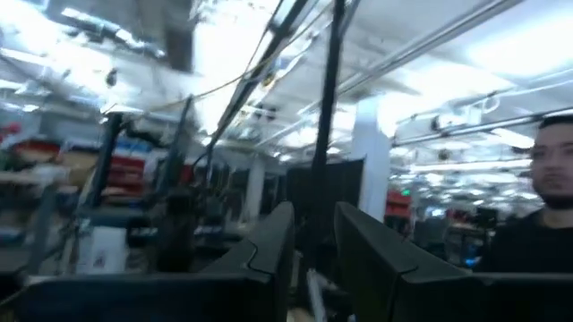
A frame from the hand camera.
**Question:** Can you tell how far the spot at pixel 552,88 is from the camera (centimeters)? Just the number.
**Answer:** 362.6

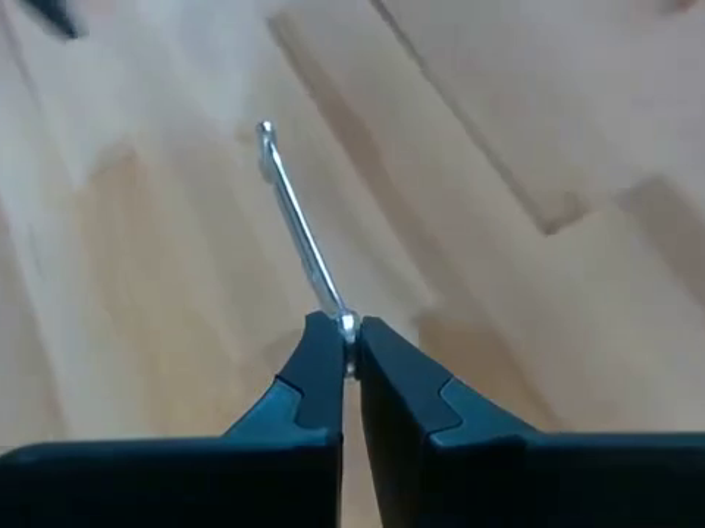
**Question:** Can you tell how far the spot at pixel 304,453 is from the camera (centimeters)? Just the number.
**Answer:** 3.6

